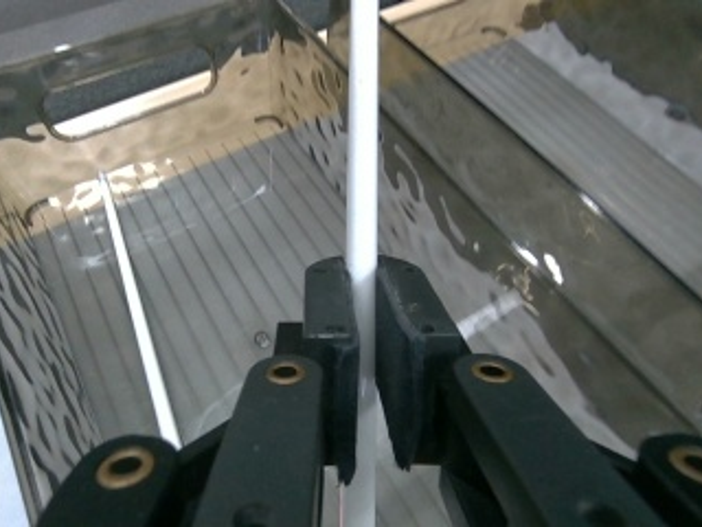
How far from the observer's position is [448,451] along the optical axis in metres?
0.073

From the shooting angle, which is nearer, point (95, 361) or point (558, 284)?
point (558, 284)

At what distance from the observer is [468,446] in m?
0.066

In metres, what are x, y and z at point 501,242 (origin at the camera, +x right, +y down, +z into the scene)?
(0.049, -0.007, 0.161)

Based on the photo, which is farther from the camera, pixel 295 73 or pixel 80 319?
pixel 295 73

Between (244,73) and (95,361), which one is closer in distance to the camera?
(95,361)

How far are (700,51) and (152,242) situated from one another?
11.65 inches

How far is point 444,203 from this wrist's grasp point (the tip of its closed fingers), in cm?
7.7

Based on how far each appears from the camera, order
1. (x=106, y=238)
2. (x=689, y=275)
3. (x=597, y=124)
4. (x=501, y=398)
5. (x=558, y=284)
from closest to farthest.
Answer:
1. (x=501, y=398)
2. (x=558, y=284)
3. (x=106, y=238)
4. (x=689, y=275)
5. (x=597, y=124)

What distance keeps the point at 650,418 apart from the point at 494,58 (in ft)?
0.883

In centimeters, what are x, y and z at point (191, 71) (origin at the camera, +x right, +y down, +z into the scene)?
(-7.9, -9.5, 23.1)

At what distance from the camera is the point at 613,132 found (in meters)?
0.304

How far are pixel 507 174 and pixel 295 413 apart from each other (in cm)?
16.2

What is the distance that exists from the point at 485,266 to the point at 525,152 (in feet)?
0.155

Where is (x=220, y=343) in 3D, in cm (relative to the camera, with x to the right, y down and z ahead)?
(-5.7, 3.5, 20.5)

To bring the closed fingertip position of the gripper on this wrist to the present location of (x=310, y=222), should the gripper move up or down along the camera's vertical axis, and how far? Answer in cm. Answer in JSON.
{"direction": "up", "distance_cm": 2.8}

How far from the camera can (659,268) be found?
0.158m

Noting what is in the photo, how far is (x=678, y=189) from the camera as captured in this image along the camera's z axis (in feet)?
0.926

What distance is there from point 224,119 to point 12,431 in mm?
195

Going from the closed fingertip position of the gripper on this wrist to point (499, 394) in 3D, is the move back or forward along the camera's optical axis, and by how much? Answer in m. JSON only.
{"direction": "back", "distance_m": 0.050}

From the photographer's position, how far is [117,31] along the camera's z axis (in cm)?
19.7

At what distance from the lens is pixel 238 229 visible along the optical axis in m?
0.237

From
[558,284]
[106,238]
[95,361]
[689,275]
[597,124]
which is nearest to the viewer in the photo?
[558,284]

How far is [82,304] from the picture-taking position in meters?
0.209

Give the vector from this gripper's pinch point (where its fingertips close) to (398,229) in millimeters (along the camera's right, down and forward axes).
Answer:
(19, -23, 102)

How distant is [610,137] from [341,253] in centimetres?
19.1

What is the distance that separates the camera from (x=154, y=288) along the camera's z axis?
0.216 meters
